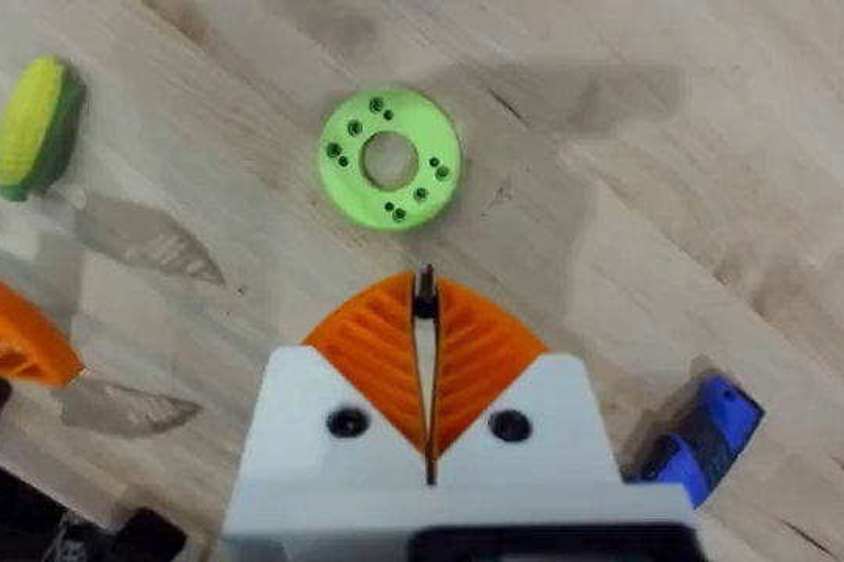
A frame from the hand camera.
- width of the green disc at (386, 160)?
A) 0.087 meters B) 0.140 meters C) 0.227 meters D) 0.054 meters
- A) 0.087 meters
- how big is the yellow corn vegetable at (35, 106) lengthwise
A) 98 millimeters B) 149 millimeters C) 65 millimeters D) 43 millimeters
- A) 98 millimeters
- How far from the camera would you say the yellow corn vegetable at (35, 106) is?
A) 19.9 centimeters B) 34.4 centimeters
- B) 34.4 centimeters
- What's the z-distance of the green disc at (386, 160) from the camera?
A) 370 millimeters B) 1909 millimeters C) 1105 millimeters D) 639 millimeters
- A) 370 millimeters
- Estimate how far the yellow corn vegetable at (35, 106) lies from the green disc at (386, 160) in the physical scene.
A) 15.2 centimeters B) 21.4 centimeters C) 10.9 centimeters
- B) 21.4 centimeters
